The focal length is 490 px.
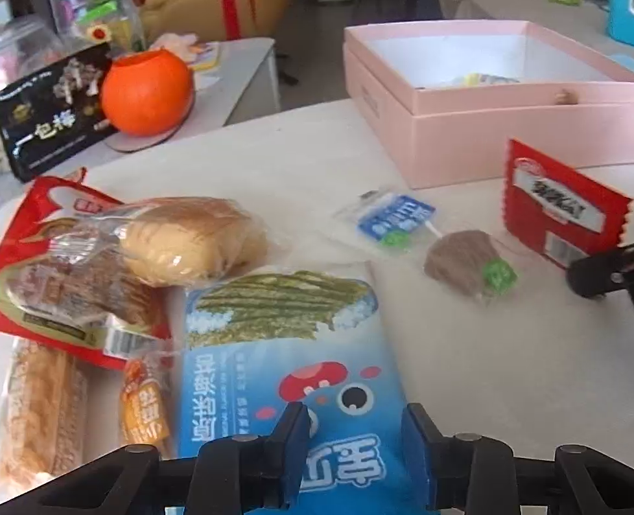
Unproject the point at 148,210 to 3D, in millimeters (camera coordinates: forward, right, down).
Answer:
(221, -80, -23)

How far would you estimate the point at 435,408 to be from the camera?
179 millimetres

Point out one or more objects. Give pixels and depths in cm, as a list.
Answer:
- blue seaweed snack bag [283,366]: 18.2 cm
- red bag [43,275]: 19.7 cm
- small blue-labelled packet [396,217]: 27.2 cm
- bread roll [192,240]: 21.1 cm

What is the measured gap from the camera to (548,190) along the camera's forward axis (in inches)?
8.59

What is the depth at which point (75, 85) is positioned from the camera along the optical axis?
0.726 m

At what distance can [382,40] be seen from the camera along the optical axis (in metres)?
0.429

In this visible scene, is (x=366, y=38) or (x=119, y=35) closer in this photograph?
(x=366, y=38)

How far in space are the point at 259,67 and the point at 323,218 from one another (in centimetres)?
86.3

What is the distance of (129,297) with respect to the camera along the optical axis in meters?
0.219

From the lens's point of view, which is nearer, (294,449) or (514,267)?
(294,449)

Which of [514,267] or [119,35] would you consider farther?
[119,35]

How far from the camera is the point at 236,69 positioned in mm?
1019

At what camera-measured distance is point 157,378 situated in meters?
0.176

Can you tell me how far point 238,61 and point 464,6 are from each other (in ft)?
3.209

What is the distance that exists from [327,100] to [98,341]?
6.095ft

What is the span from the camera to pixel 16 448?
144 mm

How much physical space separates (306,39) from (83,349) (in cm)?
299.8

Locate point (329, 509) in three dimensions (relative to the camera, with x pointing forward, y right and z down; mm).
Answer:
(137, 3, 78)
